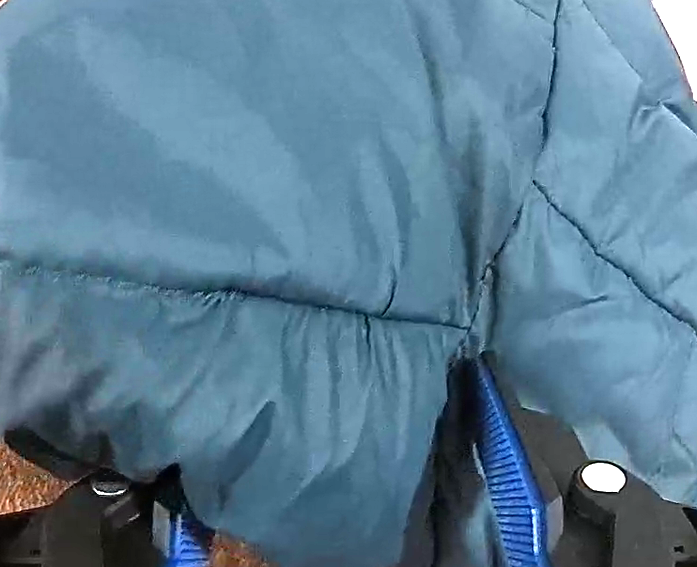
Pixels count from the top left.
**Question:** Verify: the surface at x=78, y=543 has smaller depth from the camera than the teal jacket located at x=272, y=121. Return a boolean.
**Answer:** True

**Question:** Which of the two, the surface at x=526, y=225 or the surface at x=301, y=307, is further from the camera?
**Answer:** The surface at x=526, y=225

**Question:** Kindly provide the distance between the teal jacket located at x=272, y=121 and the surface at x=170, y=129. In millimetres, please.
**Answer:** 20 millimeters

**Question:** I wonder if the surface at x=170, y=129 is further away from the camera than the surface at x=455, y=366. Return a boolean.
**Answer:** False

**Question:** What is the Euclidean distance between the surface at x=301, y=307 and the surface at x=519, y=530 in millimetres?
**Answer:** 53 millimeters

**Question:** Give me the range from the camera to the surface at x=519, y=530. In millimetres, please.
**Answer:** 79 millimeters

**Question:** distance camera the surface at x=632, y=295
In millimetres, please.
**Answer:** 142 millimeters

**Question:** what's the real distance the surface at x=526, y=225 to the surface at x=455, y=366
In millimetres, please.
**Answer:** 40 millimeters

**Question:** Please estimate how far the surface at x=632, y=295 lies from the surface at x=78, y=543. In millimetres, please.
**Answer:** 139 millimeters

